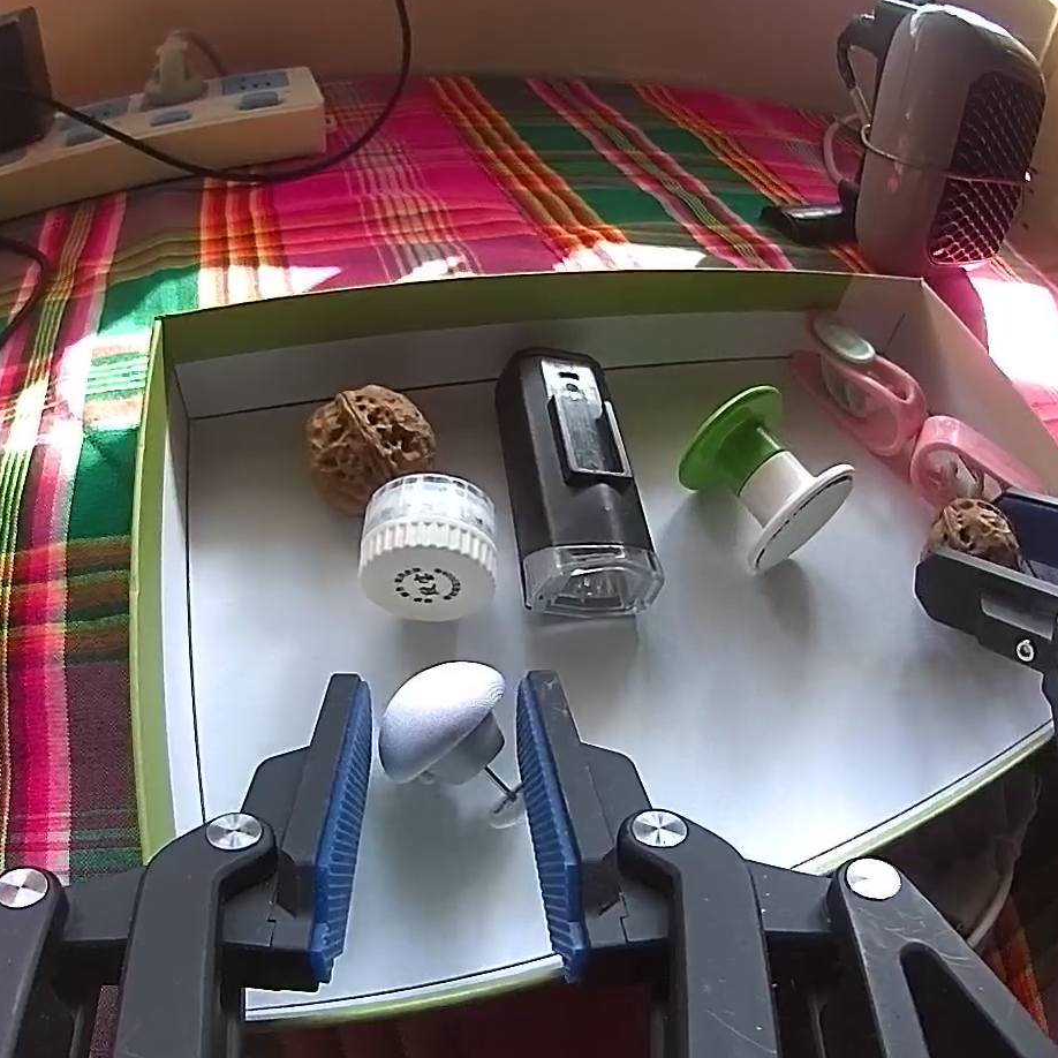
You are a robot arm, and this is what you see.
Question: To slide the power strip toward the centre of the photo, which side of it should I push, left or right?
Answer: left

Question: Sweeping a vertical line from the image's left edge toward its right, would it reach the power strip before the white cap at <430, 544>?
Answer: yes

Question: Rotating the picture 90 degrees counterclockwise, which would sit farther left, the white cap at <430, 544> or the power strip?
Answer: the power strip

Question: In top-left-origin pixel coordinates, would checking whether the y of the white cap at <430, 544> exceeds the y of the power strip return true?
Answer: yes

